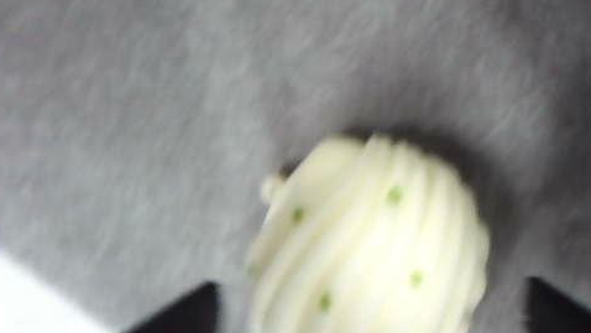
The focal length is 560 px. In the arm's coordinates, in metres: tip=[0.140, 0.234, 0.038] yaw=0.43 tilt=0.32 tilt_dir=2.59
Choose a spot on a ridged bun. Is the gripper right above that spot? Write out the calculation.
Ridged bun: at (367, 266)
Spot straight below the gripper: (375, 298)
Error right in the image: about 0.001 m
Error up in the image: about 0.011 m
Image right, in the arm's axes = (cos(yaw), sin(yaw)) = (cos(0.43), sin(0.43)) = (0.909, 0.417)
Image up, in the arm's axes = (-sin(yaw), cos(yaw)) = (-0.417, 0.909)
Move = error right * image right + error up * image up = 0.001 * (0.909, 0.417) + 0.011 * (-0.417, 0.909) = (-0.004, 0.010) m
New position = tip + move = (0.140, 0.234) + (-0.004, 0.010) = (0.136, 0.244) m
Distance to move = sqrt((-0.004)^2 + 0.010^2) = 0.011 m
Lined up (within 0.02 m)? 0.011 < 0.02, so yes
